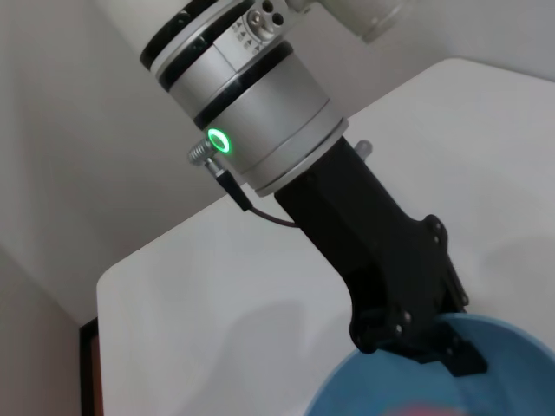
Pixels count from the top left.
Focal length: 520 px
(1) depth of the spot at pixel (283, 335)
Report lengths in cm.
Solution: about 49.5 centimeters
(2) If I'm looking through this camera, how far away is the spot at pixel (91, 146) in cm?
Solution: about 116.6 centimeters
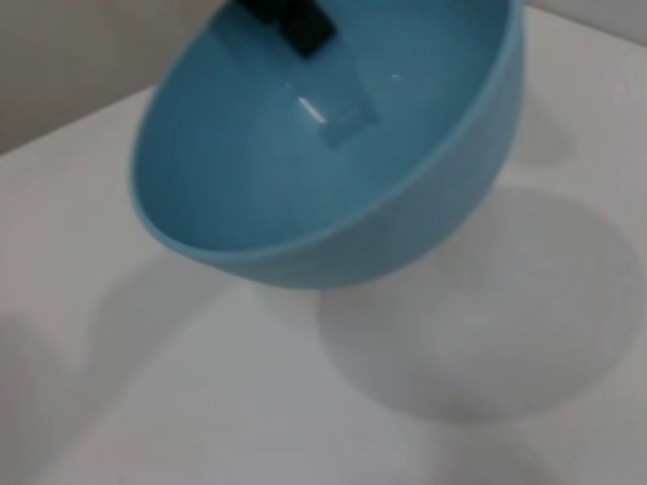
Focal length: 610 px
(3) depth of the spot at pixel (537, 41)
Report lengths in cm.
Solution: about 47.0 centimeters
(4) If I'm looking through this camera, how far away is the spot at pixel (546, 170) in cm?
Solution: about 37.1 centimeters
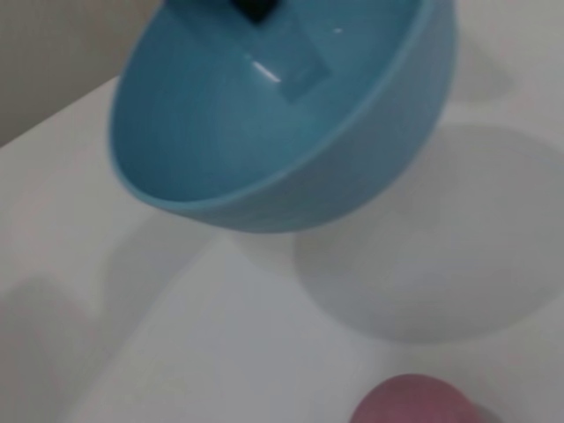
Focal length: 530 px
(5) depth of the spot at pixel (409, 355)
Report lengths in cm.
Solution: about 24.3 centimeters
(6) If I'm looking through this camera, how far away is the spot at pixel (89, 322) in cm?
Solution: about 34.2 centimeters
